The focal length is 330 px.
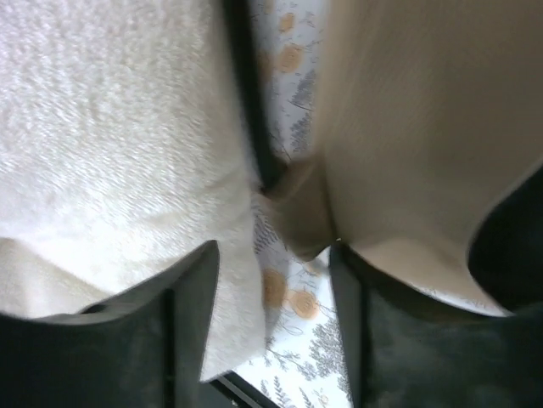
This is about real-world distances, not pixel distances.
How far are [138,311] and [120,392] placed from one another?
0.016 meters

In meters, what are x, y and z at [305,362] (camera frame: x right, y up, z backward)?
(0.030, -0.152, -0.326)

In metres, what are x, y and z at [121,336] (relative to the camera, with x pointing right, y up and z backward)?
(-0.029, -0.024, -0.062)

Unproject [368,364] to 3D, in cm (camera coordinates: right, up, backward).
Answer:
(2.5, -4.2, -8.8)

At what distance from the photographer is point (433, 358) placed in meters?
0.055

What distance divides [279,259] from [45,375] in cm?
30.4

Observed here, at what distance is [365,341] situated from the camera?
0.092 m

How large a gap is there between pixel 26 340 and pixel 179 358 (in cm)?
6.2

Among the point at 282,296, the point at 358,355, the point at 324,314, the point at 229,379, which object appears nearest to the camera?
the point at 358,355

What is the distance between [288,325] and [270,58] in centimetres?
28.1

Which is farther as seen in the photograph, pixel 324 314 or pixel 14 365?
pixel 324 314

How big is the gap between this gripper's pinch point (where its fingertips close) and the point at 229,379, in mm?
300

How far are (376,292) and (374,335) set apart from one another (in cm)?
1.2

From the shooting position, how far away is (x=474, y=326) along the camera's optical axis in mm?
43

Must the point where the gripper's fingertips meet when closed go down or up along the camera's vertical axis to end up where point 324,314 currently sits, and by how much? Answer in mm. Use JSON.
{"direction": "down", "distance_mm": 81}

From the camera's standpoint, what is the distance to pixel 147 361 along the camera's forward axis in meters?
0.071

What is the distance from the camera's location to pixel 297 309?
0.332 metres

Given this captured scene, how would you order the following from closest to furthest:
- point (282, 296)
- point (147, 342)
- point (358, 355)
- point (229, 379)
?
point (147, 342), point (358, 355), point (282, 296), point (229, 379)

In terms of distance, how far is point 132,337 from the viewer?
67 millimetres

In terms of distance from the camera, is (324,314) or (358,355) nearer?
(358,355)

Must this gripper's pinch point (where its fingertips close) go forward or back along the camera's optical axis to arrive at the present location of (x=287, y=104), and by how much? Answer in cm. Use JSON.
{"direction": "forward", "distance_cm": 19.4}

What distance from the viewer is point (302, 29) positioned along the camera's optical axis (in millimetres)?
335

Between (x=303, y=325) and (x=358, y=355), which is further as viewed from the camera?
(x=303, y=325)

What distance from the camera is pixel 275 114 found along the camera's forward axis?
0.352 metres

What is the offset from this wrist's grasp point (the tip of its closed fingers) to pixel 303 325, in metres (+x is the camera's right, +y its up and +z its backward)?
(0.030, -0.097, -0.179)

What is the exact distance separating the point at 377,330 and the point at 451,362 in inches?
1.17

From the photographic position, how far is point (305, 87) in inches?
13.02
